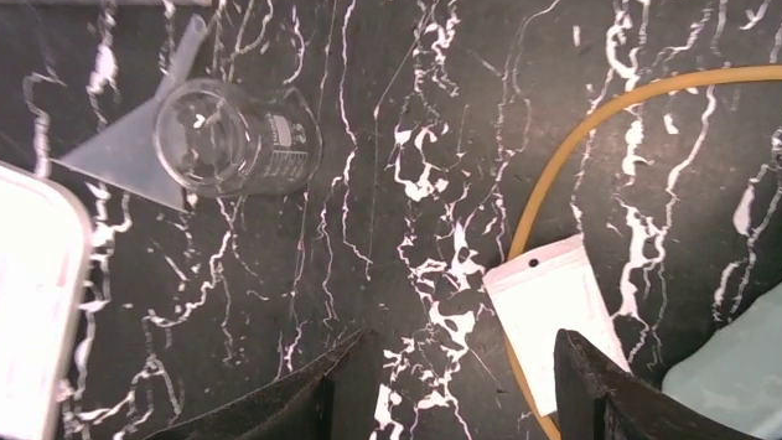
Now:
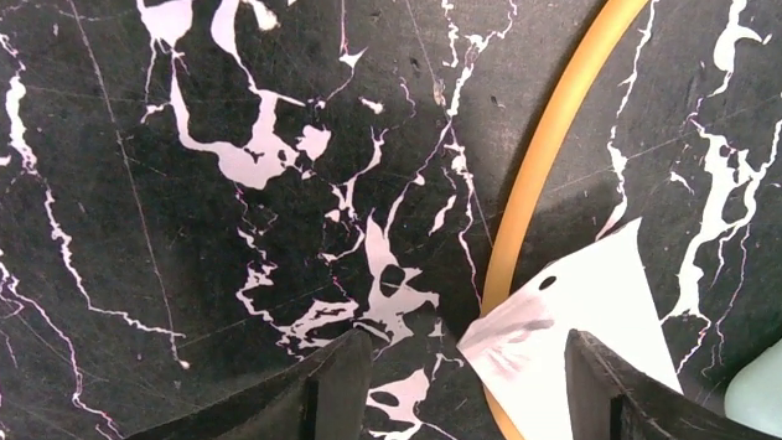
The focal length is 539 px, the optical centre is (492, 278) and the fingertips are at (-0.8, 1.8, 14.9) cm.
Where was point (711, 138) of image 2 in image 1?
[628, 207]
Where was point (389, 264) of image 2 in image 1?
[463, 246]
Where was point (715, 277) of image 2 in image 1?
[645, 293]
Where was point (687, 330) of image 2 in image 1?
[631, 328]
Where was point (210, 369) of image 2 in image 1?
[377, 283]
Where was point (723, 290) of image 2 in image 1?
[652, 304]
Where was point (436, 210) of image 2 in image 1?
[487, 222]
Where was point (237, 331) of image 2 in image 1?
[393, 266]
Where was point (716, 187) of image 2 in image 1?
[636, 235]
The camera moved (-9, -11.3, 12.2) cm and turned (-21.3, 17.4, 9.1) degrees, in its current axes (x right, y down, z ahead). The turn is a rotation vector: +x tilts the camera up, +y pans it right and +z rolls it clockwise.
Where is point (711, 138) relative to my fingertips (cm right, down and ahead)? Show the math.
Same point in image 1: (628, 207)
Lens distortion: small
With the camera's turn undone = (628, 207) rotated by (21.3, -17.4, -9.1) degrees = (435, -24)
Disparity in x = 435 − 711 = -276 px
Pixels from centre = 435 − 492 = -57 px
Depth = (focal length × move right − pixels from centre × move ahead) / disparity = (539 × (-9) − (-57) × 12.2) / (-276) = (-4851 − (-695.4)) / (-276) = -4155.6 / (-276) = 15.1 cm
Right of the camera = (x − centre x) × depth / focal length = (711 − 492) × 15.1 / 539 = 6.1 cm
Down from the camera = (y − centre y) × depth / focal length = (138 − 278) × 15.1 / 539 = -3.9 cm
From the fingertips = (right, down, depth) − fingertips = (6.1, -3.9, 15.1) − (-0.8, 1.8, 14.9) = (6.9, -5.7, 0.2) cm
Between the fingers? no
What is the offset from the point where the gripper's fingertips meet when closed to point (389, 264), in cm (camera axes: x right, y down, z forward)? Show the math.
Same point in image 1: (463, 246)
Lens distortion: small
With the camera's turn undone = (463, 246) rotated by (21.3, -17.4, -9.1) degrees = (254, 40)
Disparity in y = 40 − 264 = -224 px
Pixels from centre = 40 − 278 = -238 px
Depth = (focal length × move down − pixels from centre × move ahead) / disparity = (539 × (-11.3) − (-238) × 12.2) / (-224) = (-6090.7 − (-2903.6)) / (-224) = -3187.1 / (-224) = 14.2 cm
Right of the camera = (x − centre x) × depth / focal length = (389 − 492) × 14.2 / 539 = -2.7 cm
Down from the camera = (y − centre y) × depth / focal length = (264 − 278) × 14.2 / 539 = -0.4 cm
From the fingertips = (right, down, depth) − fingertips = (-2.7, -0.4, 14.2) − (-0.8, 1.8, 14.9) = (-1.9, -2.2, -0.7) cm
Between the fingers? no
